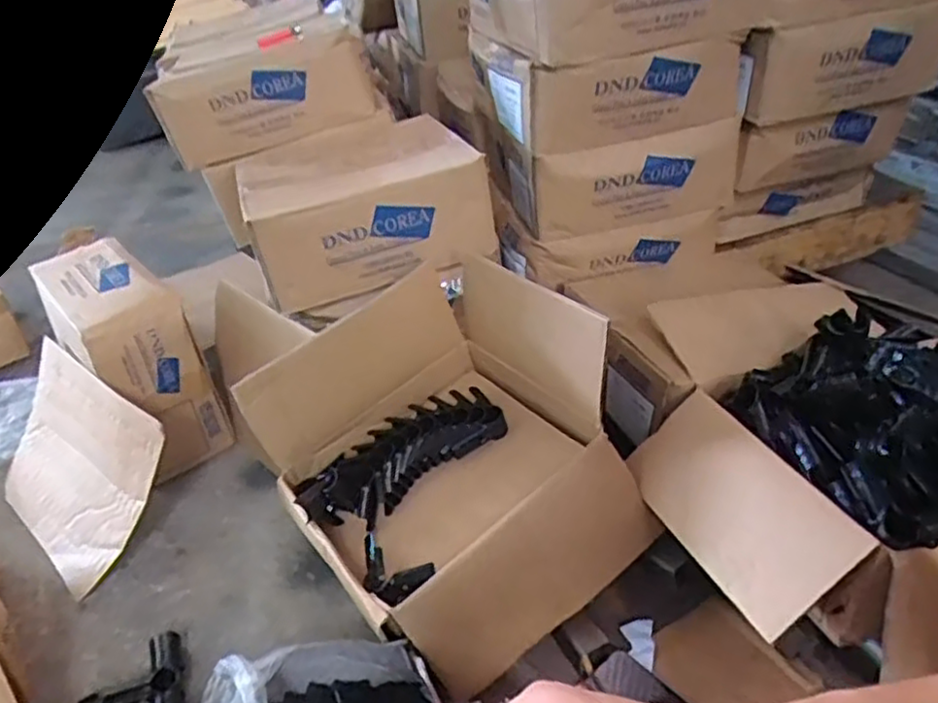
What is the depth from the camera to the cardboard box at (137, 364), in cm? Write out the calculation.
Edges: (88, 243), (184, 472)
Physical span across the view ≈ 38.7 cm
Apparent span = sqrt((184 - 88)^2 + (472 - 243)^2) = 248 px
Focal length ≈ 710 px
Depth = focal length * physical span / apparent span = 710 * 38.7 / 248 = 110.8 cm
